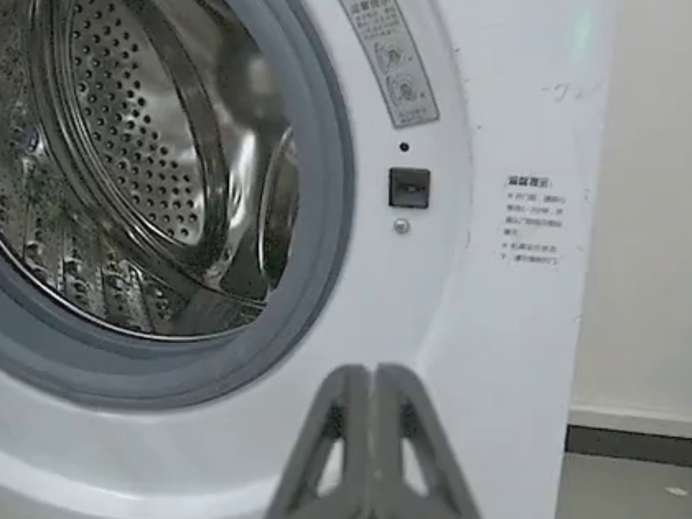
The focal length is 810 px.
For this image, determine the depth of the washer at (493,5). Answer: 0.390 m
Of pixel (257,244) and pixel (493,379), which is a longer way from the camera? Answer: Pixel (257,244)
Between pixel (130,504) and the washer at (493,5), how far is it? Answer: 0.408 m
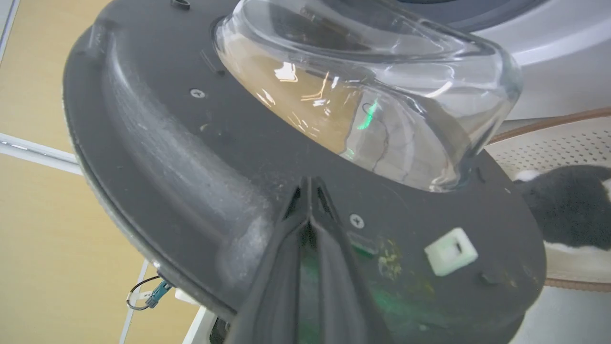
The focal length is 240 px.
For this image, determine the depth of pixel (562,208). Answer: 0.315 m
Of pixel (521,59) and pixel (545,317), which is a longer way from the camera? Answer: Pixel (545,317)
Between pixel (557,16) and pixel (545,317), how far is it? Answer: 0.472 m
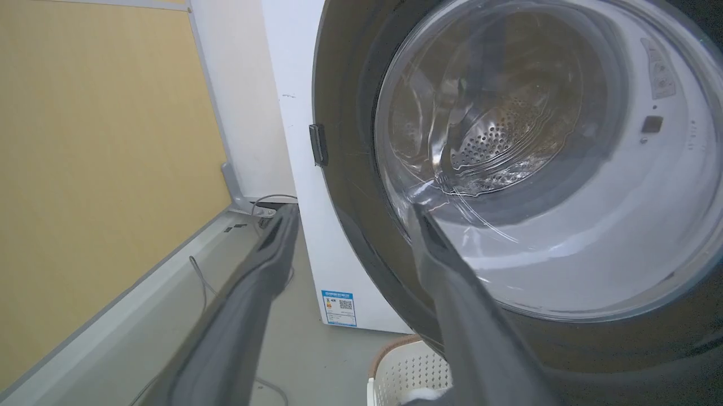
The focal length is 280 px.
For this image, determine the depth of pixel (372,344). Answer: 0.615 m
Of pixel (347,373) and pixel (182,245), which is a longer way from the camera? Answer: Pixel (182,245)
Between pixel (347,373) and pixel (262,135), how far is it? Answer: 0.825 m
